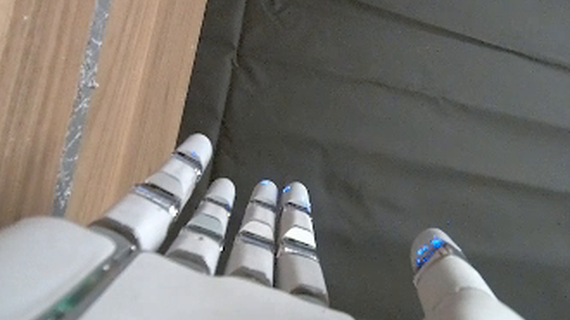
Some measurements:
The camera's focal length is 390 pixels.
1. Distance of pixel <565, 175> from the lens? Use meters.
About 0.526 m
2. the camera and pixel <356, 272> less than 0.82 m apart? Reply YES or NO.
YES
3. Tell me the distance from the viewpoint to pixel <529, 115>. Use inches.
About 20.9 in
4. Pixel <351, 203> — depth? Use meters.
About 0.503 m
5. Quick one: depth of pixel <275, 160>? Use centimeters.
About 50.2 cm
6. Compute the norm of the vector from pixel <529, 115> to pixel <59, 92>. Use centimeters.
About 56.2 cm
